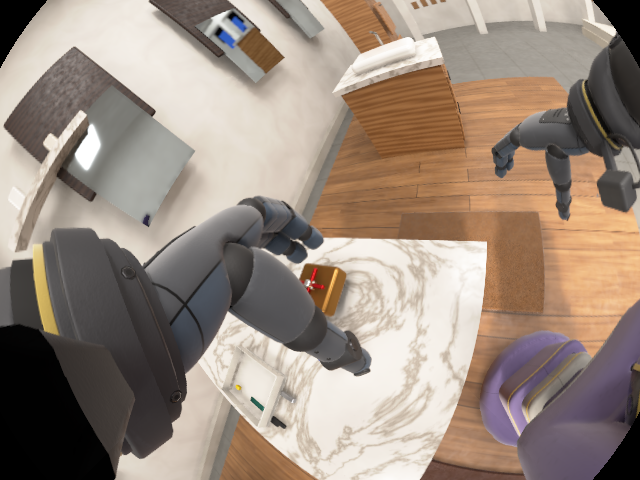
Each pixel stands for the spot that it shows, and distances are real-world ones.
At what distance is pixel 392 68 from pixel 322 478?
6.410ft

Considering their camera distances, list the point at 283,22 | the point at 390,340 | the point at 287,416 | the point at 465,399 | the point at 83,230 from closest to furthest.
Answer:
the point at 83,230 → the point at 390,340 → the point at 287,416 → the point at 465,399 → the point at 283,22

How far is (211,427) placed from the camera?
143.4cm

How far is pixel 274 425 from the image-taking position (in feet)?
1.481

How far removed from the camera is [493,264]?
957 mm

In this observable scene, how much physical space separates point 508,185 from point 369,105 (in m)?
1.189

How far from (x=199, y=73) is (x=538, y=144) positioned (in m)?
2.297

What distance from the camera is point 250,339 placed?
67.0 cm

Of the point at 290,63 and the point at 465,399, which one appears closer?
the point at 465,399

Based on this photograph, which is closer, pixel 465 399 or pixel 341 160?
pixel 465 399

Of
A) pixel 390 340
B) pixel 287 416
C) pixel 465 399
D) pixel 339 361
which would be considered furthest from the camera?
pixel 465 399

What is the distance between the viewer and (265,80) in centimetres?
191.8

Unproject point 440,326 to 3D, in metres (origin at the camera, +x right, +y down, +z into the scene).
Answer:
(0.242, 0.174, 0.370)

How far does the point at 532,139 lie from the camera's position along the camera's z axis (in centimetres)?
11.9

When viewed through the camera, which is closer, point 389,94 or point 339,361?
point 339,361

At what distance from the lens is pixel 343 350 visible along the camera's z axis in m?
0.094

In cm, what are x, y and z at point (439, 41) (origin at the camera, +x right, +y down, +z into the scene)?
(239.5, -397.8, 261.2)

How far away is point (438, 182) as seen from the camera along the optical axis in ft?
4.779

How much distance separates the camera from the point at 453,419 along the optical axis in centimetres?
70.7

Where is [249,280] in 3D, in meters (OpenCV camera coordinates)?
(-0.024, 0.014, 0.070)

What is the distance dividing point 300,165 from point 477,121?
1931 mm

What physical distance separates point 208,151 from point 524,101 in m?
3.021

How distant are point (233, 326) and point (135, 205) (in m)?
1.049
